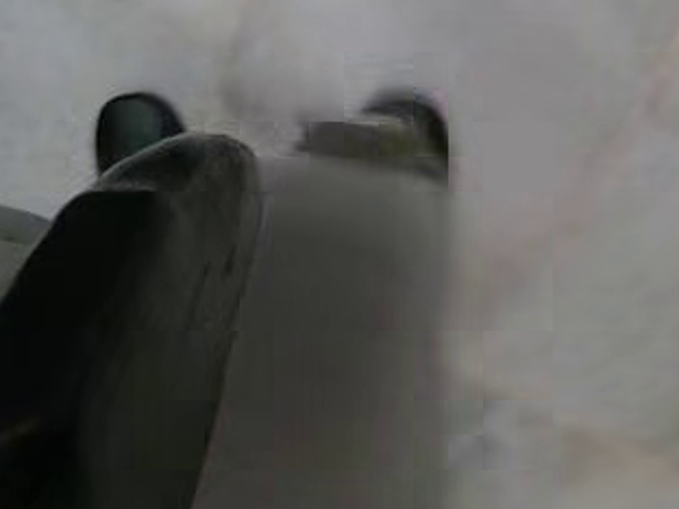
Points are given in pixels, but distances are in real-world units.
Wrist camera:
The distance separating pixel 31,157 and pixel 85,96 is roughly sixty-three millimetres.
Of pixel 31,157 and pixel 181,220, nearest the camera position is pixel 181,220.
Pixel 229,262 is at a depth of ninety-two millimetres.
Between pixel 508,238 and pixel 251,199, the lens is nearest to pixel 251,199.
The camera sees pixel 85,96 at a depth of six hundred thirty millimetres.
